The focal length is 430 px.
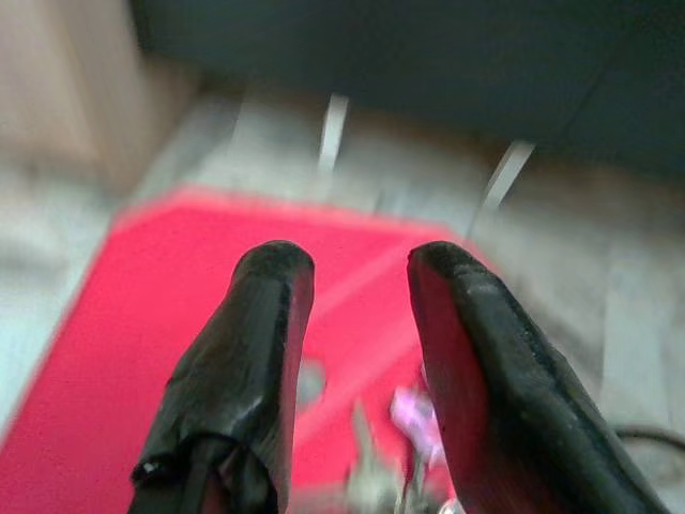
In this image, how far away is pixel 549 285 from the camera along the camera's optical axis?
87.8 cm

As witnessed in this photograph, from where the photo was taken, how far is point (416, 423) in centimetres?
21.3

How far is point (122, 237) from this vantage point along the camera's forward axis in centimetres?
27.2

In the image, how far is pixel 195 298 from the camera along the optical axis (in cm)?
24.9

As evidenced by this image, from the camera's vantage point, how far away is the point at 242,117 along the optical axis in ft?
3.596

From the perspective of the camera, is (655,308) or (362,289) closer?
(362,289)

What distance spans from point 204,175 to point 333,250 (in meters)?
0.738

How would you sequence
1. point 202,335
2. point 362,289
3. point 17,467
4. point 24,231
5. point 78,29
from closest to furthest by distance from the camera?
point 202,335, point 17,467, point 362,289, point 78,29, point 24,231

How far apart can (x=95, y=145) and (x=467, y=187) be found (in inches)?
31.05

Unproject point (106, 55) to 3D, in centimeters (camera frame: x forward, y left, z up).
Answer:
(69.6, 37.4, 31.1)

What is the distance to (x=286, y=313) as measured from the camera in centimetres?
6.7

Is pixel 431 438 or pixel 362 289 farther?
pixel 362 289

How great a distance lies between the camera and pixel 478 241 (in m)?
0.930

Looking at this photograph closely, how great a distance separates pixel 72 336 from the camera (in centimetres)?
22.4

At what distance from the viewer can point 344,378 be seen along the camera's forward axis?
0.229 m

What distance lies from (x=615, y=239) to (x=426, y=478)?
39.13 inches

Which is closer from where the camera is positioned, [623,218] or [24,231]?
[24,231]

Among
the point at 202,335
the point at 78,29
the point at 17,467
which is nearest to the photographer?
the point at 202,335

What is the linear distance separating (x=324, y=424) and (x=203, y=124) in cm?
98.3

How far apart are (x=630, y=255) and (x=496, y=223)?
31.2 centimetres

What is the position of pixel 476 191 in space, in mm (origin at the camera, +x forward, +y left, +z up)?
(1031, -335, 136)

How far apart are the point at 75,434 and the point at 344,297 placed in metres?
0.152

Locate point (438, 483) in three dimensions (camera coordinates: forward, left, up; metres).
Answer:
(0.199, -0.047, -0.111)
